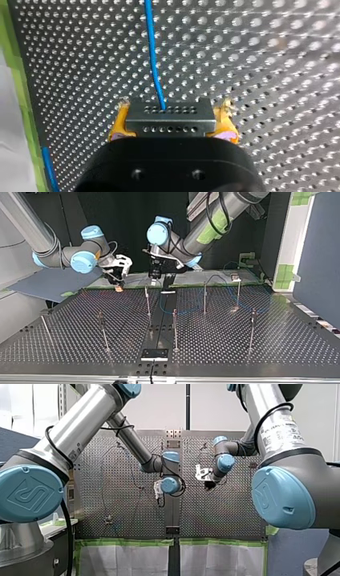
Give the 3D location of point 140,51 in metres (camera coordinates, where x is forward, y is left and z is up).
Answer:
(0.336, 0.040, 0.067)

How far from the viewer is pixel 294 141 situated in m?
0.287

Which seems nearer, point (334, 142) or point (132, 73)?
point (334, 142)

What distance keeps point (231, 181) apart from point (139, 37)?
11.28 inches

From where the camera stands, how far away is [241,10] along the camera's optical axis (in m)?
0.262

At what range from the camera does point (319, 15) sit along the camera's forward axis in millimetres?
233

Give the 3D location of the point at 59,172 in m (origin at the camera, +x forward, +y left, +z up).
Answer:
(0.545, 0.249, -0.166)

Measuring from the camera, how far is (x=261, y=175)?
322mm

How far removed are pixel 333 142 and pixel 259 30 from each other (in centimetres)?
15.0

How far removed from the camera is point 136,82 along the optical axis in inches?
14.09

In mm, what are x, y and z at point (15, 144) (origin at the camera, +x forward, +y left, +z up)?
(591, 377, -114)

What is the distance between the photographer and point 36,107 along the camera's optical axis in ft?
1.612

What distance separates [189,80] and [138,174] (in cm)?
25.2

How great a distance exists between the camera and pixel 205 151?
0.081 meters

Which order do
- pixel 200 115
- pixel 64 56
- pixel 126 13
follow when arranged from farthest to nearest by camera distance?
pixel 64 56, pixel 126 13, pixel 200 115

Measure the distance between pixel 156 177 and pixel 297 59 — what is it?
0.787ft

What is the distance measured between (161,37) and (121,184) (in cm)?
26.7

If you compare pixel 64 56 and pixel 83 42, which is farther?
pixel 64 56

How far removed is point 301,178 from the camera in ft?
0.984

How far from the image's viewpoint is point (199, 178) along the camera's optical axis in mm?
75

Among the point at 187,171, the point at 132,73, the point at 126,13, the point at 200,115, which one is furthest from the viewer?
the point at 132,73

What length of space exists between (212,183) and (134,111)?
0.063 metres

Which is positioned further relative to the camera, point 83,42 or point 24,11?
point 24,11
